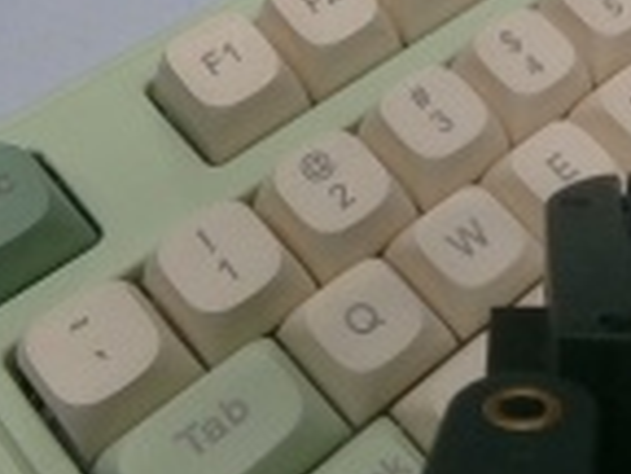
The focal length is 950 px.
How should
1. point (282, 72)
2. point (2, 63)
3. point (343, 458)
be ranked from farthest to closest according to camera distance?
point (2, 63)
point (282, 72)
point (343, 458)

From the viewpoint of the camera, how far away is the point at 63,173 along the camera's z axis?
0.500 feet

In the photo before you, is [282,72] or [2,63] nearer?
[282,72]

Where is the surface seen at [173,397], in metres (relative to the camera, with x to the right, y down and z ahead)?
(-0.017, 0.021, 0.131)

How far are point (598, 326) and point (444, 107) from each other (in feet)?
0.248

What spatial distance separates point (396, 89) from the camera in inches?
5.73

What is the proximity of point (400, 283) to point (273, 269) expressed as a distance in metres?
0.017

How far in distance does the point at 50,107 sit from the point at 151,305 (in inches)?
1.55

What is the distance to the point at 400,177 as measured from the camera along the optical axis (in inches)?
5.66

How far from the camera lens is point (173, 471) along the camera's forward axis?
123mm

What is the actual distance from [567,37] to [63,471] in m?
0.098

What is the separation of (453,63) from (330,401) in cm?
5.8

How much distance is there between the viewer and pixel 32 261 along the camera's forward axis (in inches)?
5.58

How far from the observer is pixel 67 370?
0.423ft

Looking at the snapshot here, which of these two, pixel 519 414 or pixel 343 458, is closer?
pixel 519 414

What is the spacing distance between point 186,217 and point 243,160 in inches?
0.48

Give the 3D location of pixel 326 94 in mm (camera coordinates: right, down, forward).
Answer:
(2, -23, 156)

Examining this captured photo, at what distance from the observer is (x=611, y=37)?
0.489ft

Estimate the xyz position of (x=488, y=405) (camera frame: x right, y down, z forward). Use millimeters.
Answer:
(13, 12, 69)

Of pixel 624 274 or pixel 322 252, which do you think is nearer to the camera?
pixel 624 274

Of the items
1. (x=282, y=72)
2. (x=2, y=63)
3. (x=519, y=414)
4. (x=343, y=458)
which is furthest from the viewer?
(x=2, y=63)

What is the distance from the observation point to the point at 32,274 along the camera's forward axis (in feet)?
0.468

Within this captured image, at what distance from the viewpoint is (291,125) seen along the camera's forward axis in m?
0.153
